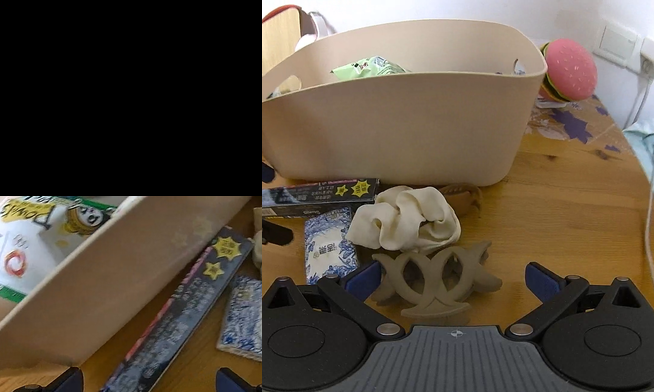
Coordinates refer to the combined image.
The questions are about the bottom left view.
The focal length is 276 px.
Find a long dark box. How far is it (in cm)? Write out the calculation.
Pixel: (166, 331)
Edges: (149, 325), (181, 348)
Apparent size = √((181 − 149)² + (348 − 325)²) = 39 px
Actual size ≈ 2.4 cm
Depth = focal length × actual size / apparent size = 276 × 2.4 / 39 = 17.0 cm
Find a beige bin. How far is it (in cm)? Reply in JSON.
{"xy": [136, 272], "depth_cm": 11.9}
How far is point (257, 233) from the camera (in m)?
0.169
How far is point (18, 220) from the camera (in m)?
0.143
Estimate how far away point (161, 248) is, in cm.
12.0
